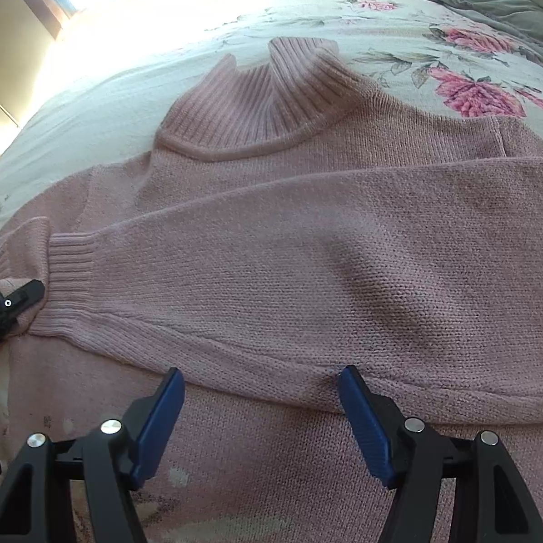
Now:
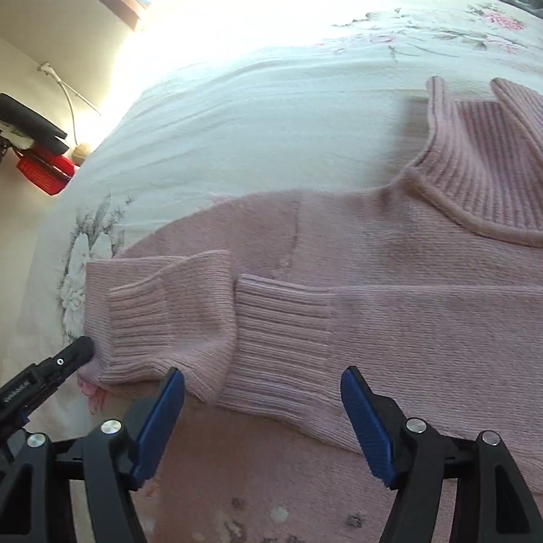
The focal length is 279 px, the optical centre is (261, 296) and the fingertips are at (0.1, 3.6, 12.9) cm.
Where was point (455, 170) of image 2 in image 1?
[192, 118]
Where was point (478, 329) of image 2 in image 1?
[192, 233]
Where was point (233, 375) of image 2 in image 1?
[40, 306]
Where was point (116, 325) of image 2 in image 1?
out of view
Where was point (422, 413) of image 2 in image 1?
[144, 312]
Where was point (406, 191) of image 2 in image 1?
[156, 146]
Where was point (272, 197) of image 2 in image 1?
[79, 175]
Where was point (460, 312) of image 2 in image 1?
[179, 223]
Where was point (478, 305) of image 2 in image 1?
[194, 213]
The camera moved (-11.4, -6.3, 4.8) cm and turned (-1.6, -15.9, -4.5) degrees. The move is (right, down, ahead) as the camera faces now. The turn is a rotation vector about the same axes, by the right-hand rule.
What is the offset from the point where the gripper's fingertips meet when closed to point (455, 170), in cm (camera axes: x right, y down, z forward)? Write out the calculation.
Match in image 1: (192, 118)
Lens distortion: too large to triangulate
Depth ≈ 13.2 cm
Right of the camera ≈ 12.3 cm
Down from the camera ≈ -8.1 cm
Offset = (right, down, depth) − fingertips = (12.3, -8.1, 13.2) − (0.1, 3.6, 12.9) = (12.2, -11.7, 0.3) cm
If I closed now, would that point be between the fingertips? no
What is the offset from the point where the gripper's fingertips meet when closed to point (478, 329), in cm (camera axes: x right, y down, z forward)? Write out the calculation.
Match in image 1: (192, 233)
Lens distortion: too large to triangulate
Depth ≈ 12.3 cm
Right of the camera ≈ 12.4 cm
Down from the camera ≈ 1.8 cm
Offset = (right, down, depth) − fingertips = (12.4, 1.8, 12.3) − (0.1, 3.6, 12.9) = (12.3, -1.8, -0.6) cm
If I closed now, would that point be between the fingertips? no
